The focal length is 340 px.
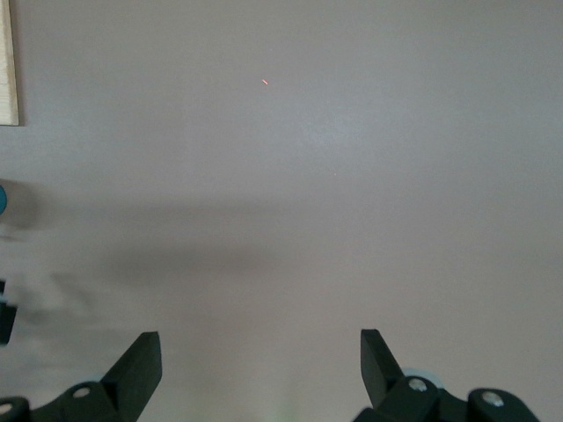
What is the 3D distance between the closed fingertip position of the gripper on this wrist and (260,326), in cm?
49.5

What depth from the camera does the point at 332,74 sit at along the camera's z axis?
56.6 centimetres

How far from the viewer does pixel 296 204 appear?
60.0 centimetres

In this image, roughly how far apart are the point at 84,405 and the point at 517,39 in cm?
73.1

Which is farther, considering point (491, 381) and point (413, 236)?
point (491, 381)

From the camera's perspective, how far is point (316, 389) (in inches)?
25.75

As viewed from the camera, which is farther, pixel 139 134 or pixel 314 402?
pixel 314 402

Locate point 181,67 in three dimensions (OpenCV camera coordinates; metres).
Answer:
(-0.169, -0.241, 0.561)

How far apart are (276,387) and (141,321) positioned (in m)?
0.286

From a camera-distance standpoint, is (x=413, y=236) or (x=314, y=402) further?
(x=314, y=402)

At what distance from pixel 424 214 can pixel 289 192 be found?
0.243 meters

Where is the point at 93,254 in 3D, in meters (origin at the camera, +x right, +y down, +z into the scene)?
(-0.342, 0.076, 0.608)

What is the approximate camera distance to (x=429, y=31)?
558mm

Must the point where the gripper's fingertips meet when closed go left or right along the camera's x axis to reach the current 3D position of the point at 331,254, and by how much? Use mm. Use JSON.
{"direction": "right", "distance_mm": 96}

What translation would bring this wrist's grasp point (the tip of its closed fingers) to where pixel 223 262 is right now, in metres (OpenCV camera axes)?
(-0.097, 0.030, 0.450)

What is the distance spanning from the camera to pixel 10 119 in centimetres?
55.4

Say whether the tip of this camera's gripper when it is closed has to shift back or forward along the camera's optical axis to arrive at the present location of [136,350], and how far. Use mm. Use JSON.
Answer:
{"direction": "back", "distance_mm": 34}

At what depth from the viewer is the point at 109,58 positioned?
0.558 metres

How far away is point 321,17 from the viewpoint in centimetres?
55.2

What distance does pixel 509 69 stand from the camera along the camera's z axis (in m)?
0.569

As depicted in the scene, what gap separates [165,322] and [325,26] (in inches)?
23.21

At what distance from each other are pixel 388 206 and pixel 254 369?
1.299 feet

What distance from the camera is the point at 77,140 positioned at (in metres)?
0.577

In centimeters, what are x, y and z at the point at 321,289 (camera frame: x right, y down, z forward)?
(6.9, 14.2, 62.4)

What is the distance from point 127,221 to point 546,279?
2.537 ft
